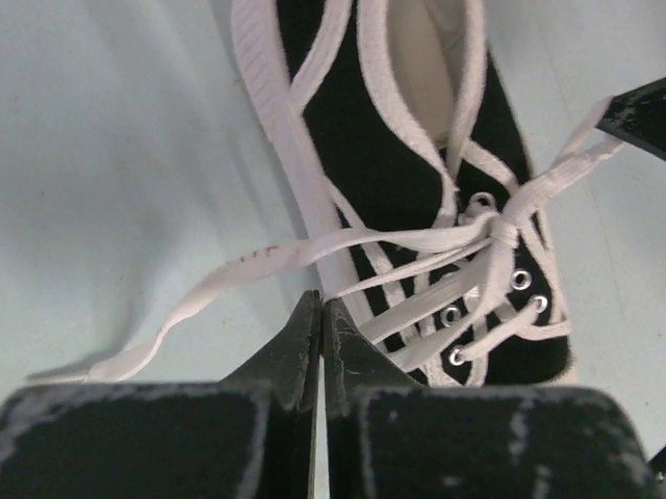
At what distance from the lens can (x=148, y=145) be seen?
0.166 metres

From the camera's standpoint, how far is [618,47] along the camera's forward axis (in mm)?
275

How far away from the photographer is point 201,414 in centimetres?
3.3

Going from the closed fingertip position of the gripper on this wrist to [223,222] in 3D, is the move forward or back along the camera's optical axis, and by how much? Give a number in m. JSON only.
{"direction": "forward", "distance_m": 0.028}

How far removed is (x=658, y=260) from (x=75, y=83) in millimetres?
338

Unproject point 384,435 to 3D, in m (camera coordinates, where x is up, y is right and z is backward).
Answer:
(-0.013, 0.004, -0.032)

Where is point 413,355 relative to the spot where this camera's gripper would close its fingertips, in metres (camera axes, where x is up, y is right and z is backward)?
(-0.019, 0.032, -0.007)

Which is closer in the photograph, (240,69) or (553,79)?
(240,69)

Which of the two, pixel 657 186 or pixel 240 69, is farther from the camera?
pixel 657 186

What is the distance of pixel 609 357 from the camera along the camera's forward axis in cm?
27.1

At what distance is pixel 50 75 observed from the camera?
154 mm

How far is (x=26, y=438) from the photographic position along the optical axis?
3.1 centimetres

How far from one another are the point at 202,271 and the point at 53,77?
0.085m

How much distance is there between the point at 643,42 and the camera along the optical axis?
0.285 metres

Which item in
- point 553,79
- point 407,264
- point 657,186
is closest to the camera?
point 407,264

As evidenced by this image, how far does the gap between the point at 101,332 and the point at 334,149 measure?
0.106 m

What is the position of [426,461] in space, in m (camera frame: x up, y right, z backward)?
(-0.015, 0.006, -0.031)

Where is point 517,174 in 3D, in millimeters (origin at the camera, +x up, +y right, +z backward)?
(26, 65, -157)

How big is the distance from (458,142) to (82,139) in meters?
0.131

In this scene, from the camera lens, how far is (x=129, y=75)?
0.537 ft

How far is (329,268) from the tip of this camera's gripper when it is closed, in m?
0.020

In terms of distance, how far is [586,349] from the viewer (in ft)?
0.862

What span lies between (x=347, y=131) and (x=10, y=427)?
121mm

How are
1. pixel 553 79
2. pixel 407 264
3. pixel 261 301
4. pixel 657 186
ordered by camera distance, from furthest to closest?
1. pixel 657 186
2. pixel 553 79
3. pixel 261 301
4. pixel 407 264

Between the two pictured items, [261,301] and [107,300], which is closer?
[107,300]

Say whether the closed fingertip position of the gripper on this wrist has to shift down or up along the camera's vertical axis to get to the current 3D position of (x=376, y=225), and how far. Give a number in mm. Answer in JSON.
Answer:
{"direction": "up", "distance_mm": 26}

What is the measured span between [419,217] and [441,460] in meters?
0.118
